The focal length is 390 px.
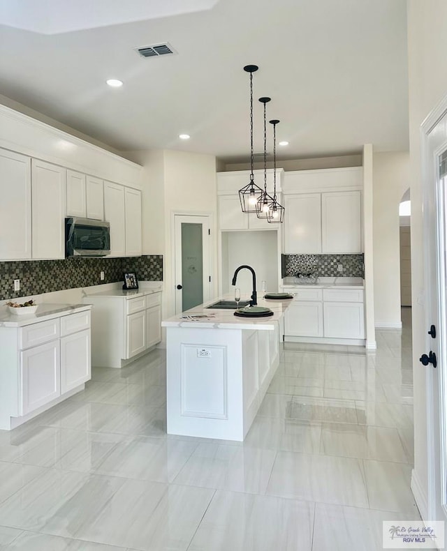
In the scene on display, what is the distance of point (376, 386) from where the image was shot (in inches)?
163

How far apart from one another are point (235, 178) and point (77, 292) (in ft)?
9.81

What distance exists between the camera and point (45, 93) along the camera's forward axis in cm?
383

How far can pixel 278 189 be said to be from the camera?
20.3ft

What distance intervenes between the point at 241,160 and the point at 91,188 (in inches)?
117

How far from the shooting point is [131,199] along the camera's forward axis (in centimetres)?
562

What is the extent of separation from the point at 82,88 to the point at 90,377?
2.92 metres

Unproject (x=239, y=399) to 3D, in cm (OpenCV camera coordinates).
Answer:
(12, 94, 297)

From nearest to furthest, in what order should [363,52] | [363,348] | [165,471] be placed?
1. [165,471]
2. [363,52]
3. [363,348]

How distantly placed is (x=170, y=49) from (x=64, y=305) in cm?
263

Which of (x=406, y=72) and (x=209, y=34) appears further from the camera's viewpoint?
(x=406, y=72)

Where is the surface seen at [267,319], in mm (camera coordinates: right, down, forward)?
(336, 331, 2980)

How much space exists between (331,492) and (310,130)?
13.9 feet

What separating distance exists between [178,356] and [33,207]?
202cm

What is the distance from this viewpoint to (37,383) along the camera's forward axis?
3.41 meters

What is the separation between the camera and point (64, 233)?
4.16m

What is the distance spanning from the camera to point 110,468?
8.61 feet

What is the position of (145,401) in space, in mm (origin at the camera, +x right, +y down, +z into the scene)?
(-759, 1228, 3832)

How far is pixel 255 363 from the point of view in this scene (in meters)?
3.43

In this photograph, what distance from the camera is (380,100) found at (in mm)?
4172

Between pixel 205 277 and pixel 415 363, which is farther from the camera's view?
pixel 205 277

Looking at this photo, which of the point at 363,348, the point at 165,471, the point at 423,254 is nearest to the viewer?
the point at 423,254

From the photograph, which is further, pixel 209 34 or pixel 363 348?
pixel 363 348
